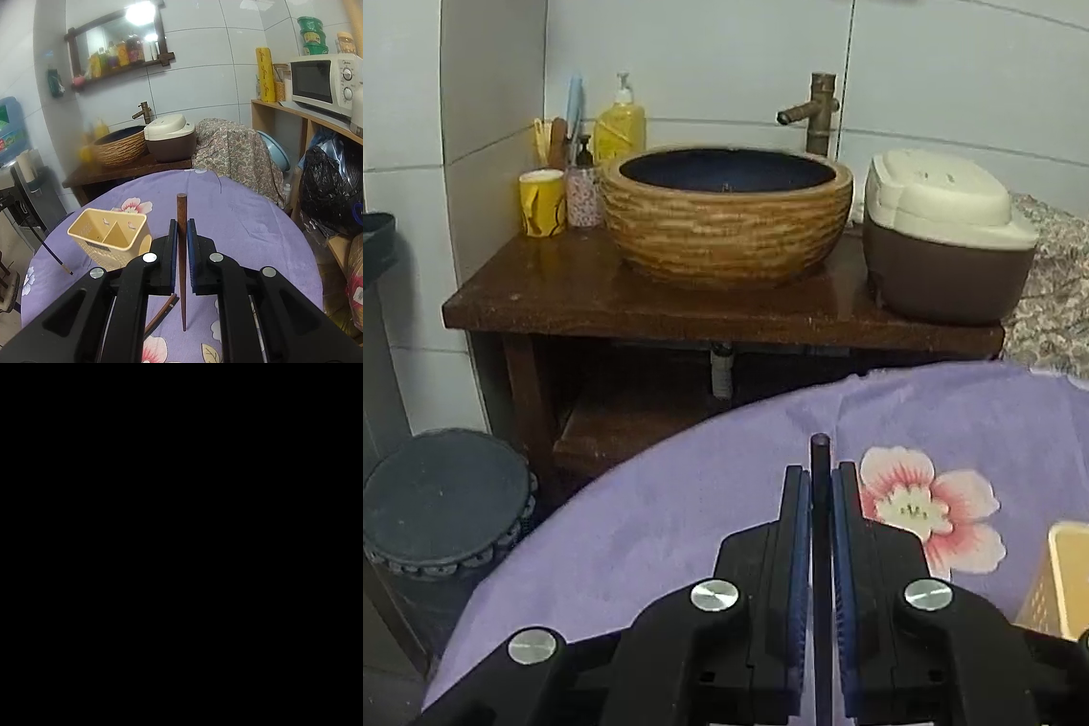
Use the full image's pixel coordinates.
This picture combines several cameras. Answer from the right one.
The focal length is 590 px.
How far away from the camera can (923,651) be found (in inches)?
2.62

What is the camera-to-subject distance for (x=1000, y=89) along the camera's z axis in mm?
983

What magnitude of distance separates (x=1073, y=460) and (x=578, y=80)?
1.02 meters

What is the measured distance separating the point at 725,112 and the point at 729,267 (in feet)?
1.49

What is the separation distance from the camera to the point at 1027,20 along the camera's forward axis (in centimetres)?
90.0

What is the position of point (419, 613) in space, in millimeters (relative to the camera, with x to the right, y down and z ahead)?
(-483, 381, 757)

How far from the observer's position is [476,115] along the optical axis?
2.614ft

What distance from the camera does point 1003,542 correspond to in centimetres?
40.9

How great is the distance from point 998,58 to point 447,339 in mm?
1129

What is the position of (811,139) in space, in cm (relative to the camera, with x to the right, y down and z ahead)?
(14.6, -40.0, 99.0)

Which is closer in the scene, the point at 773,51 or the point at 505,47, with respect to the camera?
the point at 505,47

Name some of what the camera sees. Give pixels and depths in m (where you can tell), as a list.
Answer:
- purple flowered tablecloth (1060, 453): 0.481 m
- dark blue chopstick (820, 646)
- woven basin (724, 216): 0.717 m

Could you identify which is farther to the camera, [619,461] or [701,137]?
[701,137]

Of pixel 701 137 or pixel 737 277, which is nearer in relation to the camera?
pixel 737 277

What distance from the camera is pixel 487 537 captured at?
0.74m

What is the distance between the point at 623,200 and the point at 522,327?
8.65 inches

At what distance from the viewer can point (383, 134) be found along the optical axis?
70.6cm

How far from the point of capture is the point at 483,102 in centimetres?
80.9
